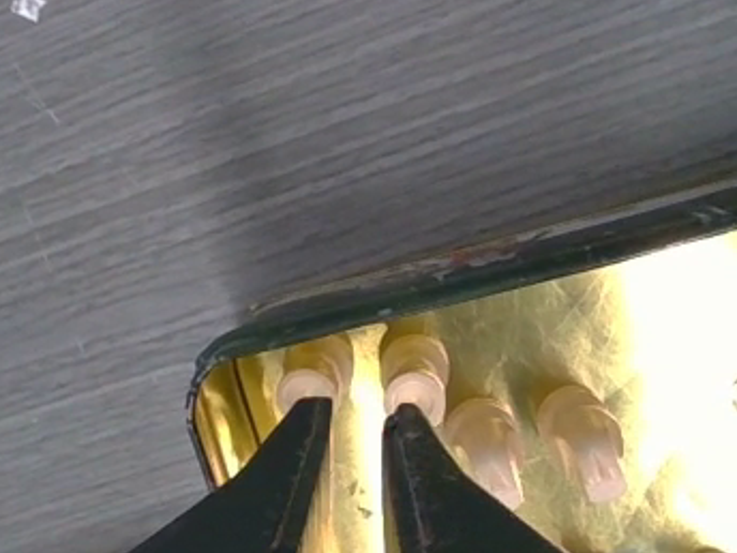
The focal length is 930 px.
Prompt: How far is the spot at pixel <585, 101> from me, looking through this camera?
Response: 21.8 cm.

Prompt: the spot at pixel <206, 359> further than 10 cm from cam
Reply YES or NO.
Response: YES.

Prompt: Checking: how far is the spot at pixel <206, 359> from the spot at pixel <485, 461>?
Response: 7.0 cm.

Prompt: Where along the depth axis is the spot at pixel <386, 95>, counting from the camera?
Response: 22.1 cm.

Prompt: How far back from the lens is the spot at pixel <735, 541>?
Response: 23.0 cm.

